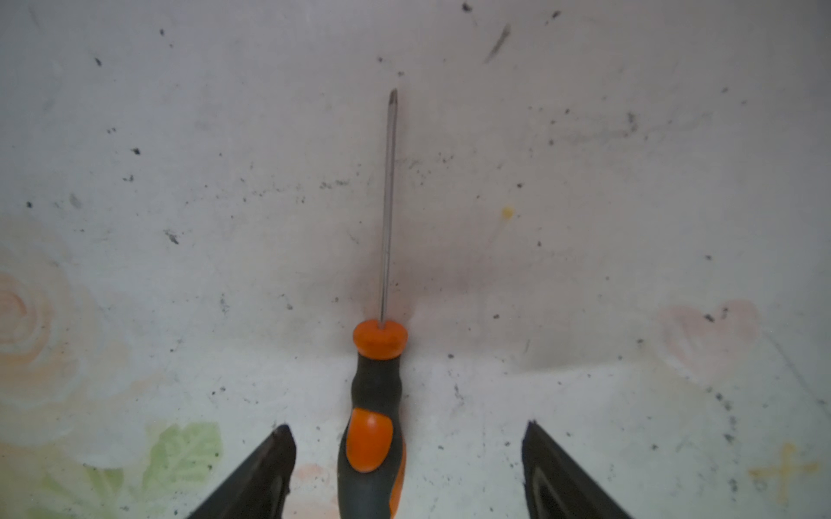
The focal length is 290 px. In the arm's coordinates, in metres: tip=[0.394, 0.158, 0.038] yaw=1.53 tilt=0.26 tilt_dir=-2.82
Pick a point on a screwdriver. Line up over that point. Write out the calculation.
Screwdriver: pixel (373, 405)
Where the gripper would land: (410, 385)
Gap right in the picture: about -0.012 m
Gap up in the picture: about 0.003 m
Picture right, in the arm's axes = (cos(yaw), sin(yaw)) = (cos(1.53), sin(1.53)) = (0.041, 0.999)
Picture up, in the arm's axes = (-sin(yaw), cos(yaw)) = (-0.999, 0.041)
Move = gap right * picture right + gap up * picture up = -0.012 * (0.041, 0.999) + 0.003 * (-0.999, 0.041) = (-0.003, -0.012) m
Goal = tip + move = (0.394, 0.158) + (-0.003, -0.012) = (0.391, 0.146) m
Length of the move = sqrt((-0.003)^2 + (-0.012)^2) = 0.012 m
Lined up before moving (within 0.02 m)? 0.012 < 0.02, so yes
